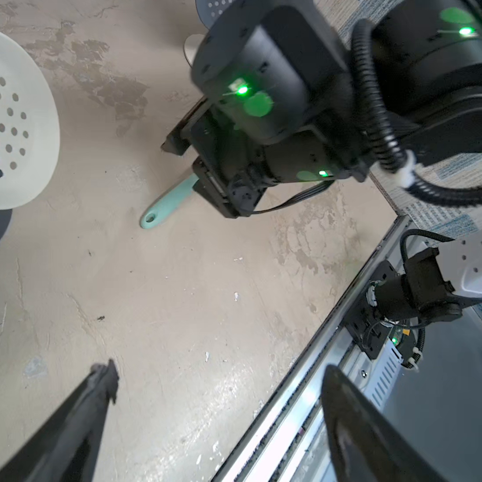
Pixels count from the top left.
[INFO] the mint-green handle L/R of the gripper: left
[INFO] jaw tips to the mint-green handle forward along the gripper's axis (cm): 26.6
